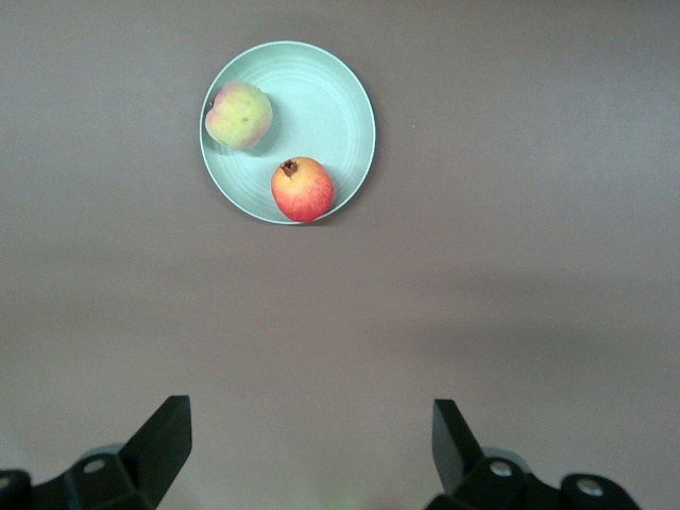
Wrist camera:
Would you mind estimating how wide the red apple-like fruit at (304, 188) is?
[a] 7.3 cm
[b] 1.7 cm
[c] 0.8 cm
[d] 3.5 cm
[a]
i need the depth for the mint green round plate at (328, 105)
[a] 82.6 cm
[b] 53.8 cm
[b]
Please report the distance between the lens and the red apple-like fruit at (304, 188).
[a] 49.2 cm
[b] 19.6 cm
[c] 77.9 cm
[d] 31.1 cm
[a]
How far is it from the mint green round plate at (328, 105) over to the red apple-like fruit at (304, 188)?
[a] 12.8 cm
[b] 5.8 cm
[a]
